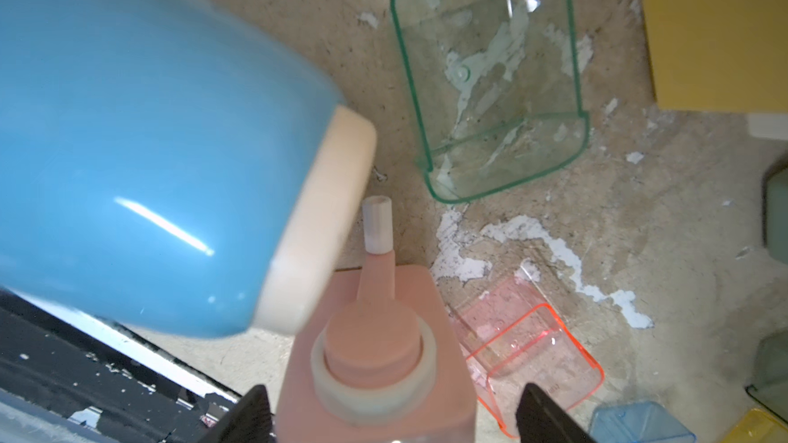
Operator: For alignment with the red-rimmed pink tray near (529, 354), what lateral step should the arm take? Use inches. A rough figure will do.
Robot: 3 in right.
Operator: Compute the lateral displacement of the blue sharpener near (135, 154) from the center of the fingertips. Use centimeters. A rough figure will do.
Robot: 3 cm left.
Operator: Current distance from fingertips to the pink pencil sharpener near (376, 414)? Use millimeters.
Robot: 28 mm.
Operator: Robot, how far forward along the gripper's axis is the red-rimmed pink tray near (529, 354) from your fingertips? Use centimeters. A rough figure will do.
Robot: 6 cm.
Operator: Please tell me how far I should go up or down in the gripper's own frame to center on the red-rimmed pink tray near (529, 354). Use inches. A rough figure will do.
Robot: 2 in down.
